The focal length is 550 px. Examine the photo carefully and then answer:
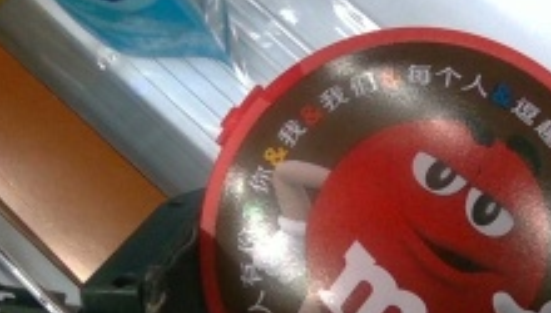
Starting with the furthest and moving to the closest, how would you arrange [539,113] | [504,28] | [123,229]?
[504,28]
[123,229]
[539,113]

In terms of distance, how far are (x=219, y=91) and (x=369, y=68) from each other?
0.708 feet

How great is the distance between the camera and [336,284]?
83 mm

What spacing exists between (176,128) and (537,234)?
232 millimetres

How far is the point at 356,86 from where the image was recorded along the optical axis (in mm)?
82

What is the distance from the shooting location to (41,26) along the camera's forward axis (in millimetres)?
312

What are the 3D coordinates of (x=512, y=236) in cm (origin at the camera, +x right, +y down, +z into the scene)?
(3.6, 1.2, 7.9)

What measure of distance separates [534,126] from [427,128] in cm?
1.6

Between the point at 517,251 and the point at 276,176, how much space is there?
0.127 feet

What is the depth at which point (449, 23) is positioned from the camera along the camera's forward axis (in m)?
0.283

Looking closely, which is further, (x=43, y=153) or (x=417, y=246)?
(x=43, y=153)

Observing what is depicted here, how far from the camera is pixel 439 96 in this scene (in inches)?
3.16

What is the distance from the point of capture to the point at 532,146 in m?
0.078

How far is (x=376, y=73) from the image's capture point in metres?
0.081

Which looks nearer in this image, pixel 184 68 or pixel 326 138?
pixel 326 138

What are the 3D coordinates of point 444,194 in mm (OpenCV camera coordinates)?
(26, 6, 80)

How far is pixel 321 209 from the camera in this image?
0.084m
